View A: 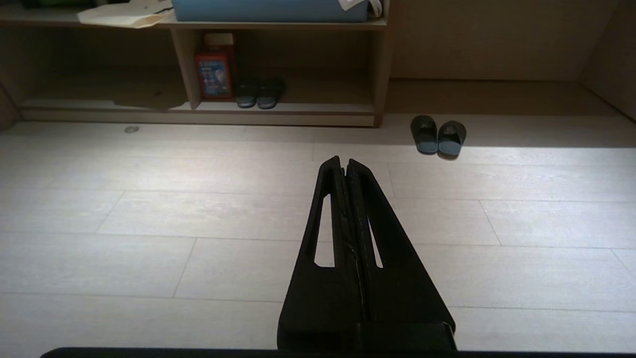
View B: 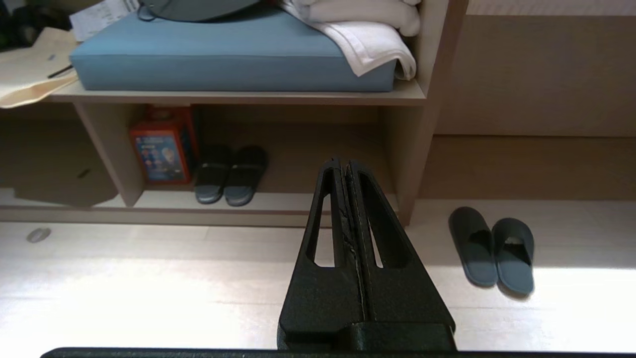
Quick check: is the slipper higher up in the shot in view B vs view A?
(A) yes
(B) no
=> B
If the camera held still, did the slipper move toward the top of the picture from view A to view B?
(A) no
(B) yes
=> A
